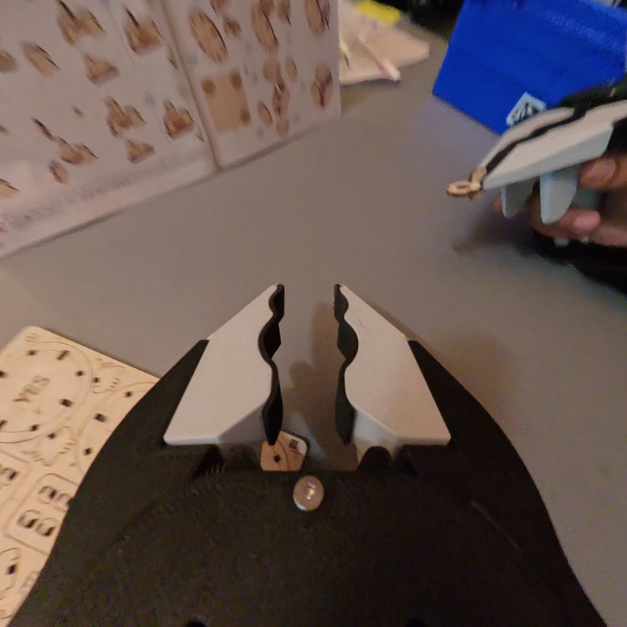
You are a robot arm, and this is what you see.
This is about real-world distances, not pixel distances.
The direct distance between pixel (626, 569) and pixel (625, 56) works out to 42.2cm.
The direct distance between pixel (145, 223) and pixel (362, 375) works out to 21.6cm.
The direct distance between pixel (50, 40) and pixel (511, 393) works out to 36.7cm.
